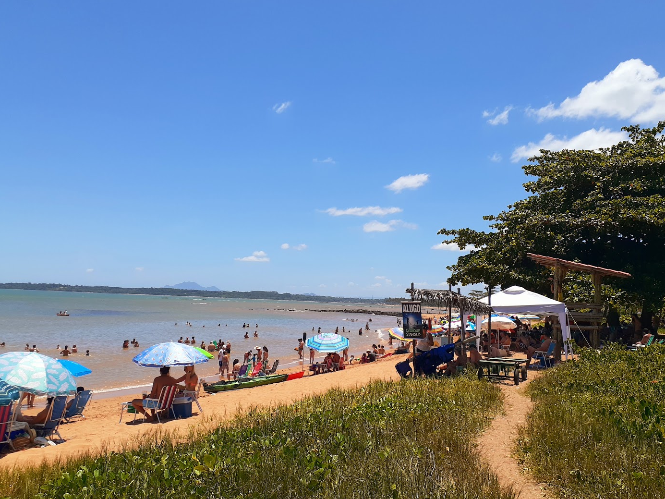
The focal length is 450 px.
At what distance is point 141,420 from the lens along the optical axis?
1087 centimetres

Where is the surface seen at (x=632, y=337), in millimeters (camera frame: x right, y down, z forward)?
(11444, 3383, 16994)

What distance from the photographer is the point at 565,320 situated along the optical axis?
43.0ft

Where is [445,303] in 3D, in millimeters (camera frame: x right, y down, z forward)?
(3364, 1601, 13322)

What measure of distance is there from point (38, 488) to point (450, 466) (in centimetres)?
432

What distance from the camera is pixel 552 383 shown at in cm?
943

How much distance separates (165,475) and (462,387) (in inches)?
256

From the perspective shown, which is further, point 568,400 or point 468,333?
point 468,333

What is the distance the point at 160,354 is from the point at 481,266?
1433cm

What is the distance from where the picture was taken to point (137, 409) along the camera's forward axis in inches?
411

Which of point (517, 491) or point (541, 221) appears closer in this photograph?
point (517, 491)

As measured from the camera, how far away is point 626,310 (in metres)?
23.1

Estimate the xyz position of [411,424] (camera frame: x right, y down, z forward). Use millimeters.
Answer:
(1148, 2543, 6547)

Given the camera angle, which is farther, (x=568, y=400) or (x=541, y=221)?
(x=541, y=221)

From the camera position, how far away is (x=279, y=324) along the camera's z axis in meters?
64.0

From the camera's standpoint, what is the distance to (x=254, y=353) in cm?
3162

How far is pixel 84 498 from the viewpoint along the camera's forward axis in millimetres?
4017

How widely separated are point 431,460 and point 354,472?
0.92 m

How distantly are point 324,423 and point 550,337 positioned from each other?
42.1 ft

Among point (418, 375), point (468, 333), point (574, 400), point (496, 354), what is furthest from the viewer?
point (468, 333)

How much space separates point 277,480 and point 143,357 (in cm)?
763

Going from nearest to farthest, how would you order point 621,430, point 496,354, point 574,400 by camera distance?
point 621,430 < point 574,400 < point 496,354

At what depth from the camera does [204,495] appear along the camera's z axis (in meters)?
4.16
